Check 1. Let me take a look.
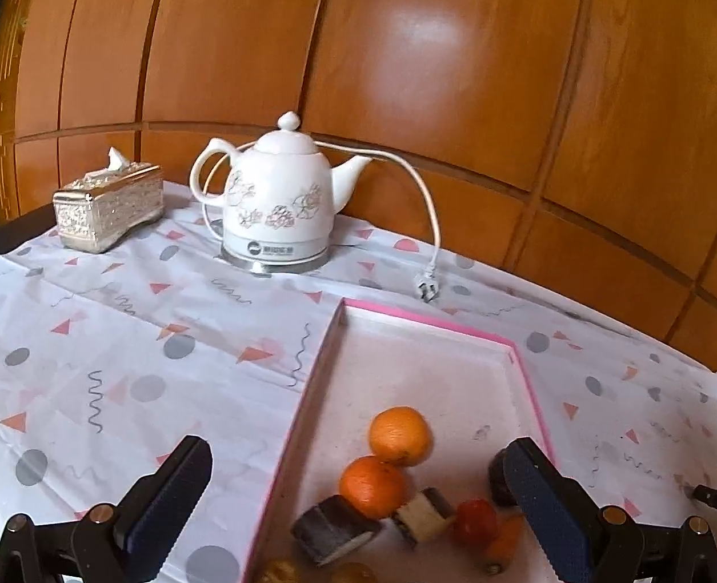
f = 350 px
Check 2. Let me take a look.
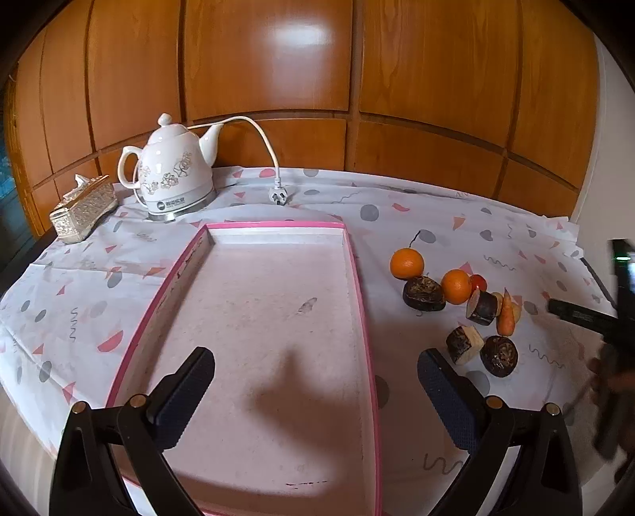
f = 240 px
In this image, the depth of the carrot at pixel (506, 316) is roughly 20.2 cm.
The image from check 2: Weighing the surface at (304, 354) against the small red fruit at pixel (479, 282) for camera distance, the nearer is the surface at (304, 354).
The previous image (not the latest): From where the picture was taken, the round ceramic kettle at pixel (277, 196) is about 38.6 cm away.
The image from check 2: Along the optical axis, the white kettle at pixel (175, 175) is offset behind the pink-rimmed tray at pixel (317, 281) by 8.1 cm.
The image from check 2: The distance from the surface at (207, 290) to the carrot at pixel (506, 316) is 32.4 cm.
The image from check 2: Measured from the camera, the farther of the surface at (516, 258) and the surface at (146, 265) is the surface at (516, 258).
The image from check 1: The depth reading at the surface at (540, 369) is 35.9 cm.
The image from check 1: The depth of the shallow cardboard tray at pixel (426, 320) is 34.6 cm.
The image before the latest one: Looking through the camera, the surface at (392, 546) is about 16.3 cm away.
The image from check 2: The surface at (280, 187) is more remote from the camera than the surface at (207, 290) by 15.7 cm.
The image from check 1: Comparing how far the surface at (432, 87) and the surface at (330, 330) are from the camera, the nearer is the surface at (330, 330).
